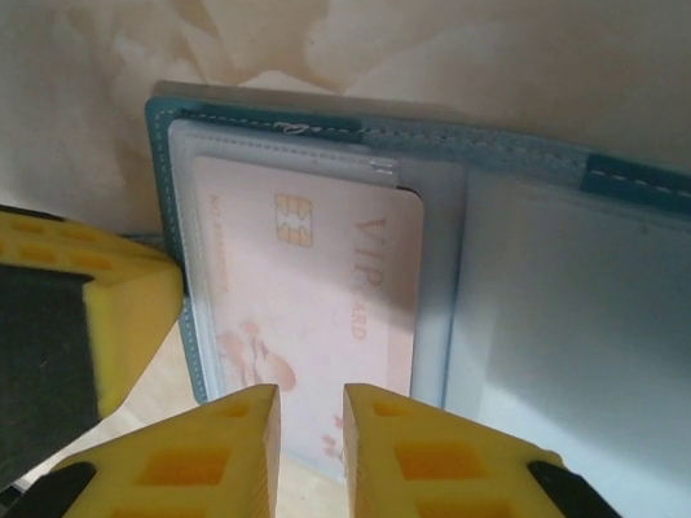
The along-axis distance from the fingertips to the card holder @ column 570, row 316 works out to 0.8 cm.
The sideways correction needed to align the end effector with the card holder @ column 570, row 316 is 4.8 cm to the right.
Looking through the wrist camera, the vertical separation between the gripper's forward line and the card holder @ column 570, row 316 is 1.5 cm up.
